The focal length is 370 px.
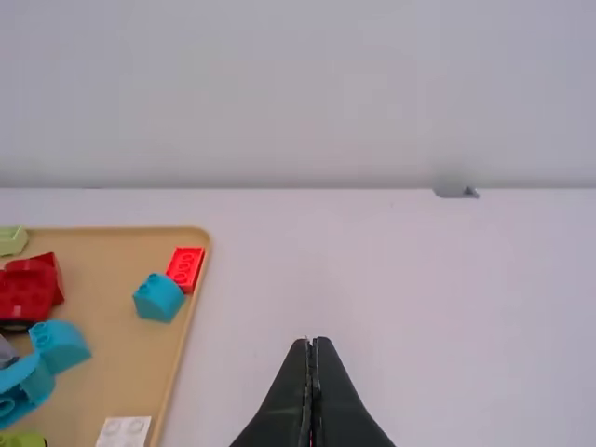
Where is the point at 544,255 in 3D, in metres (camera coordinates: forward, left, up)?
(0.429, -0.284, -0.034)

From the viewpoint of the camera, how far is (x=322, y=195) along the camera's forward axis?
544 mm

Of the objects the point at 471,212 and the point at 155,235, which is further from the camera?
the point at 471,212

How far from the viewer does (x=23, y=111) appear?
1.693 feet

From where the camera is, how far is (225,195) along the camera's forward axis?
54.3 cm

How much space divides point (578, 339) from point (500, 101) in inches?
13.92

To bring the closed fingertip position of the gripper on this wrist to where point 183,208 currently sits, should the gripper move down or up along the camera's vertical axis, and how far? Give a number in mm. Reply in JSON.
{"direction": "up", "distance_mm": 61}

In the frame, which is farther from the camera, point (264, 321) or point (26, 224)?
point (26, 224)

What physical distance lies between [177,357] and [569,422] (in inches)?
11.98

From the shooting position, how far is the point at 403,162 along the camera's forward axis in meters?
0.58

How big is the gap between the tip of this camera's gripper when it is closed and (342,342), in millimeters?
240

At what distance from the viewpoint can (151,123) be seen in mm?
532

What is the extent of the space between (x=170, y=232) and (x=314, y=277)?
19.5cm

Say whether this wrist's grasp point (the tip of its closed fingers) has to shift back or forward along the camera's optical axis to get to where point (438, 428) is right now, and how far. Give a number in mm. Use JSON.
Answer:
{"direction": "forward", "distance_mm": 166}

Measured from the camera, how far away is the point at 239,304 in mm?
360

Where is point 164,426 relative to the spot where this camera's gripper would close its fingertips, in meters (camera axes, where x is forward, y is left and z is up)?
(0.164, 0.102, -0.109)

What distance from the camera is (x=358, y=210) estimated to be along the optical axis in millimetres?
509

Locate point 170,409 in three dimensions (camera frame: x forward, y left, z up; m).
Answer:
(0.270, 0.101, -0.136)

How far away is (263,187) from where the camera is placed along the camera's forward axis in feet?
1.95

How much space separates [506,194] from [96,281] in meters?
0.57

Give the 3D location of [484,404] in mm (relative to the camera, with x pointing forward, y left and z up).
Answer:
(276, -137, -136)

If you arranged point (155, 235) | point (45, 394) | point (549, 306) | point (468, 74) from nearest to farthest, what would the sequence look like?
point (45, 394) → point (549, 306) → point (155, 235) → point (468, 74)

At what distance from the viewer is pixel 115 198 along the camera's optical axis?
527 mm

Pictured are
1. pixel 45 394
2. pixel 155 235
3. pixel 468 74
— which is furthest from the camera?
pixel 468 74

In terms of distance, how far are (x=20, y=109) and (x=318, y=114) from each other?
1.405ft

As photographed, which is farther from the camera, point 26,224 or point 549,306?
point 26,224

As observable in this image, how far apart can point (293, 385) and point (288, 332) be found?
0.893ft
